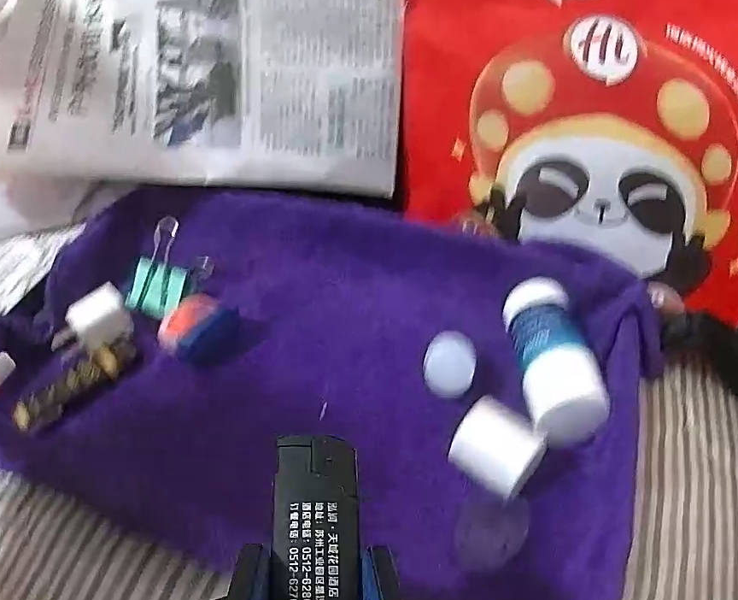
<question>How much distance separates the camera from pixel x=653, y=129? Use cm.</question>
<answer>approx. 22.9 cm</answer>
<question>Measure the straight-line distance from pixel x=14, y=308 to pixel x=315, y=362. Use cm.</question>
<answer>approx. 18.3 cm</answer>
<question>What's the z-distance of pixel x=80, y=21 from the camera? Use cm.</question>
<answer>approx. 28.7 cm</answer>
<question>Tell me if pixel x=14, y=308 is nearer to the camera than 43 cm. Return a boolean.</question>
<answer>true</answer>
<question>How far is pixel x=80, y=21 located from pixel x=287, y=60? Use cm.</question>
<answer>approx. 15.6 cm</answer>
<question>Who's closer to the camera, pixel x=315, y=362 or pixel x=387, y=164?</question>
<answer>pixel x=315, y=362</answer>
